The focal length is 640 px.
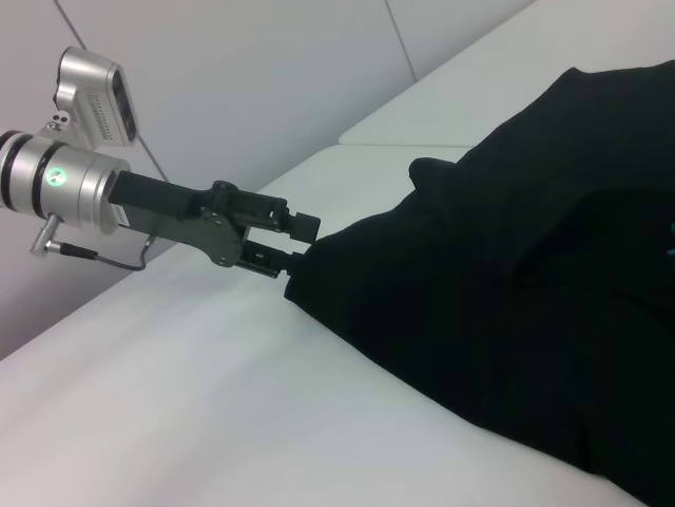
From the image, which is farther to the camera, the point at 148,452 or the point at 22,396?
the point at 22,396

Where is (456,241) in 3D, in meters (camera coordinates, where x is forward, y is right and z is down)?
(0.482, 0.085, -0.010)

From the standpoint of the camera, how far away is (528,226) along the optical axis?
0.46 metres

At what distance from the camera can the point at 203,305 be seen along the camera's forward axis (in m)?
0.59

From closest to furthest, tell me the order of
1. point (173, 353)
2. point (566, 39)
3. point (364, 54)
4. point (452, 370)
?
point (452, 370) → point (173, 353) → point (566, 39) → point (364, 54)

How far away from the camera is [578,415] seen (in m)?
0.29

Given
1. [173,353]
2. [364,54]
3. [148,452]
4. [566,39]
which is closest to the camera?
[148,452]

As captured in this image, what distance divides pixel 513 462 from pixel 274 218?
24.6 centimetres

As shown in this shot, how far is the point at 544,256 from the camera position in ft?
1.37

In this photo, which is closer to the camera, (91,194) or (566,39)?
(91,194)

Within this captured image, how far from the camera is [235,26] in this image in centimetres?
83.4

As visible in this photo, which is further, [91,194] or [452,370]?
[91,194]

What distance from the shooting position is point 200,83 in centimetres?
83.2

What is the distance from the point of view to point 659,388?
28.7cm

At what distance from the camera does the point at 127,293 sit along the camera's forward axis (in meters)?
0.71

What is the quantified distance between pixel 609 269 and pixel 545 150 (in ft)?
0.63

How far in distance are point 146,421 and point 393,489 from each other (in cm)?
22.7

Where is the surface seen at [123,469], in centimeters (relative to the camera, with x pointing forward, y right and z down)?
(42.3, -14.4, 14.0)

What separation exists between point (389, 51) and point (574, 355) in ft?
2.32

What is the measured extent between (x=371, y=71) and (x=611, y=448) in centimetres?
75.5

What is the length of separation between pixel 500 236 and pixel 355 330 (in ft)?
0.41

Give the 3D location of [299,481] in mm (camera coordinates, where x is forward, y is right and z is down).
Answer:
(339, -24, 119)

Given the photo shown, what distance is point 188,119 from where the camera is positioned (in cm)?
83.5
